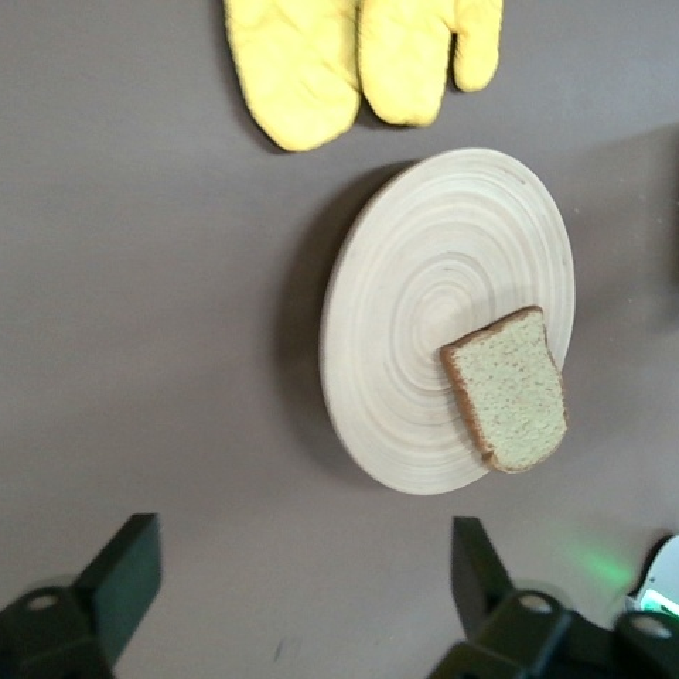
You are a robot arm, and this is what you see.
Determine the displacement, expressed in the gripper frame, that brings the fingertips to the plate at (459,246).
Options: 11.4 cm left, 12.0 cm down, 32.8 cm forward | 11.4 cm left, 12.0 cm up, 32.8 cm forward | 11.4 cm right, 12.0 cm up, 32.8 cm forward | 11.4 cm right, 12.0 cm down, 32.8 cm forward
Answer: 11.4 cm right, 12.0 cm up, 32.8 cm forward
